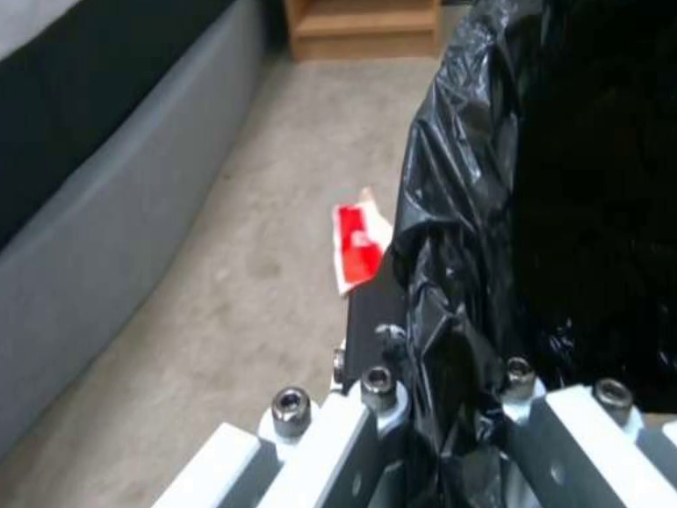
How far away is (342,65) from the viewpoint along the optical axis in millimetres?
1150

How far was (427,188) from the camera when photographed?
123mm

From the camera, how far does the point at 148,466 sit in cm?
51.0

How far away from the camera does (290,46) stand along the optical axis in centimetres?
125.6

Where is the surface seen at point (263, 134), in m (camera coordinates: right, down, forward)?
(-0.161, -0.194, 0.975)

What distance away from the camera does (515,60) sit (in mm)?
126

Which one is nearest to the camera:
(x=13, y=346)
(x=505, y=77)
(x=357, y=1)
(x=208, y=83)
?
(x=505, y=77)

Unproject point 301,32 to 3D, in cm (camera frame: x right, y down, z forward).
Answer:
(-9.3, -43.2, 116.0)

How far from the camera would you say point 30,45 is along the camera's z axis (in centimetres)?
49.6

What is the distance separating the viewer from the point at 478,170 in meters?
0.118

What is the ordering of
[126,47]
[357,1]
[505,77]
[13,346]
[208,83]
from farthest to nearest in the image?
[357,1] > [208,83] > [126,47] > [13,346] > [505,77]

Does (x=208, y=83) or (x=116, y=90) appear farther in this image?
(x=208, y=83)

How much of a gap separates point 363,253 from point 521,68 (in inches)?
20.98

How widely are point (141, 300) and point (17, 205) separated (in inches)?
8.05

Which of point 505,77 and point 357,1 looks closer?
point 505,77

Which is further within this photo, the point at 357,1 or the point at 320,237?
the point at 357,1

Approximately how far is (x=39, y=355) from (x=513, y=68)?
610 millimetres

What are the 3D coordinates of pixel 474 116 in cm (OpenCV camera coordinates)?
(3.8, -2.9, 12.1)

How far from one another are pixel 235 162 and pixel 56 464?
0.523 m

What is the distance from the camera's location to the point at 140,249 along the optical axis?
2.186 feet

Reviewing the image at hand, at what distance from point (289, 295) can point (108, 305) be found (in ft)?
0.826

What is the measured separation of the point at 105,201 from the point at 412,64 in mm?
780

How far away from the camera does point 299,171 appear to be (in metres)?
0.865
